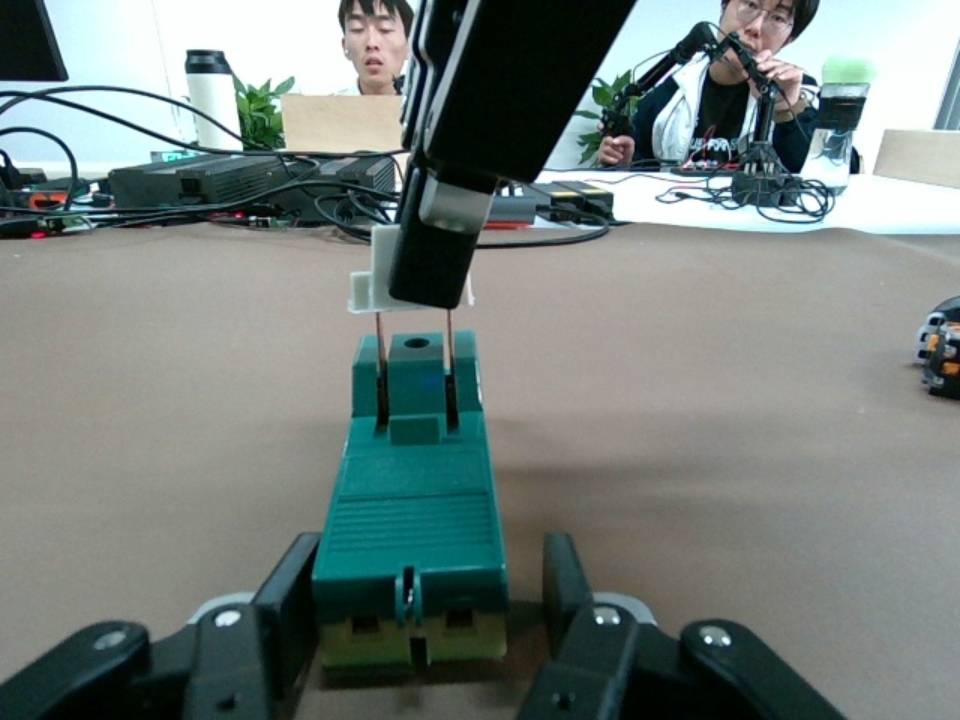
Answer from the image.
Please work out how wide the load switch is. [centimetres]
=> 4
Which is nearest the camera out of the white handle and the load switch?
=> load switch
